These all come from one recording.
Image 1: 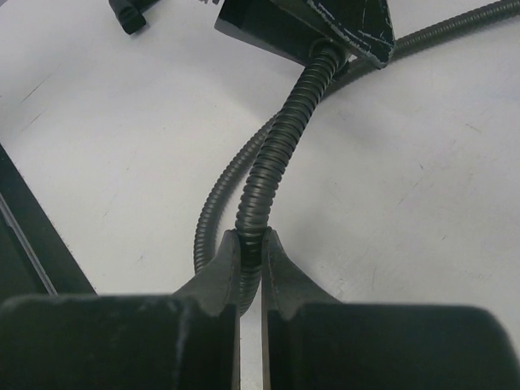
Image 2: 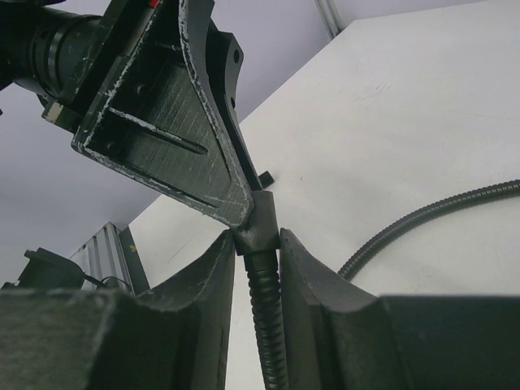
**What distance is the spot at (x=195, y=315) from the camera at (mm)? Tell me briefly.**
About 60 millimetres.

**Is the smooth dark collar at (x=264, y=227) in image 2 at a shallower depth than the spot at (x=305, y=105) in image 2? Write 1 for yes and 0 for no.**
1

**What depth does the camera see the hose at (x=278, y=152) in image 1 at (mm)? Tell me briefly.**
Approximately 139 millimetres.

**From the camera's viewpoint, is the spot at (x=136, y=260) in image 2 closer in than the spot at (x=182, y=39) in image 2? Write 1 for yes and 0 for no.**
0

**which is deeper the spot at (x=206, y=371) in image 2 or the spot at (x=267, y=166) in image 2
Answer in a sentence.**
I'd go with the spot at (x=267, y=166) in image 2.

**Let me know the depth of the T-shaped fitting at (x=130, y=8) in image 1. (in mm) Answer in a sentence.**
That's 348 millimetres.

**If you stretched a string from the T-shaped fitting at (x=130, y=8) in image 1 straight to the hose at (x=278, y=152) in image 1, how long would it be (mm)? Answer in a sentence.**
I'd say 310 millimetres.

